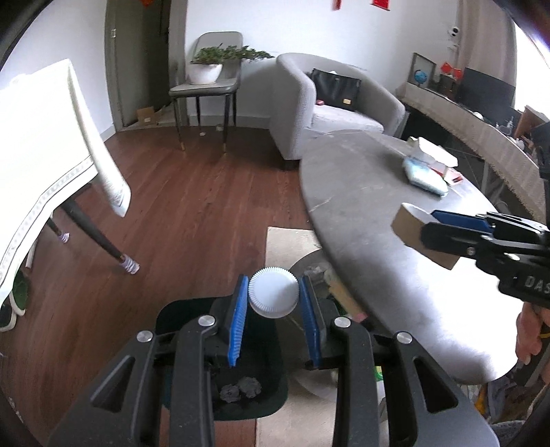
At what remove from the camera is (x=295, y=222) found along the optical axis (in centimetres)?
89.3

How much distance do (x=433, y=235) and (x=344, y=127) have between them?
1009 millimetres

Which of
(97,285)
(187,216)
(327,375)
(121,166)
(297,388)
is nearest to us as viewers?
(327,375)

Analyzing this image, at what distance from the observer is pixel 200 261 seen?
71.9 cm

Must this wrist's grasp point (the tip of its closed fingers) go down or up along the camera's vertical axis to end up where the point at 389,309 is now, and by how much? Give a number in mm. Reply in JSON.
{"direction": "down", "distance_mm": 22}

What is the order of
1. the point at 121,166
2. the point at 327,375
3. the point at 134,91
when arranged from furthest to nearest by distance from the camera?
the point at 134,91 → the point at 121,166 → the point at 327,375

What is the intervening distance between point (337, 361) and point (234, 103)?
162.5 centimetres

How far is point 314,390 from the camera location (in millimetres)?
367

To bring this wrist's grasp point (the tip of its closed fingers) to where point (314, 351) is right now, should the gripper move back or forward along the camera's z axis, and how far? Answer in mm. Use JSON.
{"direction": "back", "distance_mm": 60}

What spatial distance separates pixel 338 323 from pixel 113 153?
6.019 ft

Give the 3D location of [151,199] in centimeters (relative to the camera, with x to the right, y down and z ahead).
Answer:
(-59.9, -13.8, 91.1)

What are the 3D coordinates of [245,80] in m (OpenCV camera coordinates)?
(-0.202, -1.086, 1.281)

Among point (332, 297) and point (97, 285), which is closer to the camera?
point (332, 297)

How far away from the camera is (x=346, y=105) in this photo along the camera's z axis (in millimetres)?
1075

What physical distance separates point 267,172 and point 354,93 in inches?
29.15

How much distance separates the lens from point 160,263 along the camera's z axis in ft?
2.263

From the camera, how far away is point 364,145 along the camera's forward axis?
0.314 m

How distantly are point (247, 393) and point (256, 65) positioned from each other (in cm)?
177.2

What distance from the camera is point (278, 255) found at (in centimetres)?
77.0

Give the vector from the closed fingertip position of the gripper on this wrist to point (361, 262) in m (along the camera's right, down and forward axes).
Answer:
(0.068, -0.008, 0.020)

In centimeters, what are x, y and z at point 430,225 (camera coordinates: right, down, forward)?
(10.2, -0.1, 11.0)

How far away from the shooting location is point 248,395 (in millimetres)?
411

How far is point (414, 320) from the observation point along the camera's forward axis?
11.7 centimetres

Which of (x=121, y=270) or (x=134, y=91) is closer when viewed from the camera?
(x=121, y=270)

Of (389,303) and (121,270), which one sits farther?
(121,270)

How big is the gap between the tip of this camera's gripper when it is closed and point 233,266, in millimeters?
616

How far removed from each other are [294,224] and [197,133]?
1.138 m
